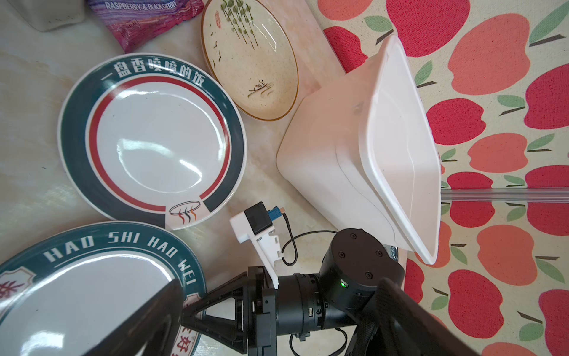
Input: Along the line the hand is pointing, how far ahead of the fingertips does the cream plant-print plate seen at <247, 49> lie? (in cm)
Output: About 31.1 cm
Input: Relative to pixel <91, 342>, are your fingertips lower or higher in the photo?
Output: Higher
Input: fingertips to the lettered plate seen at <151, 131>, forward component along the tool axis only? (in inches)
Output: About 6.3 in
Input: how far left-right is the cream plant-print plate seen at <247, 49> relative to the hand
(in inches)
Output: Left 2.1 in
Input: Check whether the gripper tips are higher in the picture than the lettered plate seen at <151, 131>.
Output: No
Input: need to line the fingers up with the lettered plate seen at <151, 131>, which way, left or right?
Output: Left
